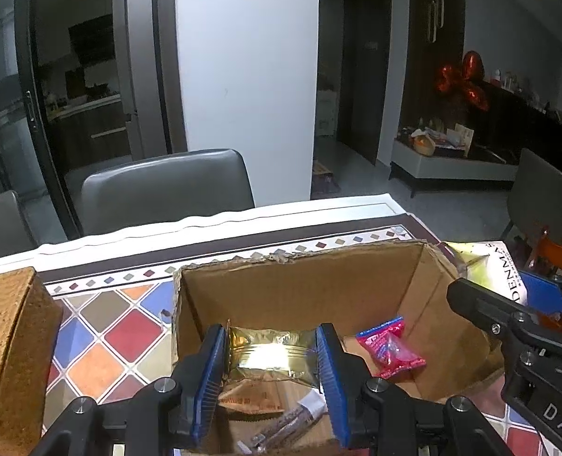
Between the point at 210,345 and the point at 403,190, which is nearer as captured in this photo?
the point at 210,345

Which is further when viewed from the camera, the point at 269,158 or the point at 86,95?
the point at 86,95

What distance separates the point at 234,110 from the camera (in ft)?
3.797

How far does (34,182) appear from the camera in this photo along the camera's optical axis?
1162 mm

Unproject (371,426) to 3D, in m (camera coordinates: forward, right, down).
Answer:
(0.058, 0.024, 0.050)

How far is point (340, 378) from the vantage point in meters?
0.077

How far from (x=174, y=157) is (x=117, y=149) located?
9.166 feet

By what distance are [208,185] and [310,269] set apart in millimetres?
395

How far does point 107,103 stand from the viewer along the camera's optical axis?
245.0cm

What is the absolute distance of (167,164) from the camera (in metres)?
0.550

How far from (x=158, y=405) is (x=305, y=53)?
4.322ft

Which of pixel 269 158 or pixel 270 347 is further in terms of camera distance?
pixel 269 158

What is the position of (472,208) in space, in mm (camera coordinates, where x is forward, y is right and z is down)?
(2143, 1694, -217)

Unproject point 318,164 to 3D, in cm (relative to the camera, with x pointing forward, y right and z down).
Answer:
(205.3, 27.4, -46.4)

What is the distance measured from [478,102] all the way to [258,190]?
2.013 metres

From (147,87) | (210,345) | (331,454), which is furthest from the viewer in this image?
(147,87)

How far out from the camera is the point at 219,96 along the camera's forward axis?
1104mm

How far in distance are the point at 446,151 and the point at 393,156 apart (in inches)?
19.27

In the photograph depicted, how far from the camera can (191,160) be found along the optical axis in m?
0.561

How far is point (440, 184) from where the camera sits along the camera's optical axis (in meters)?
2.327

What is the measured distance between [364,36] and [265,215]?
2858mm

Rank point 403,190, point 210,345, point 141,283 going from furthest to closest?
point 403,190 > point 141,283 > point 210,345

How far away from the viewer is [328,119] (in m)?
3.306
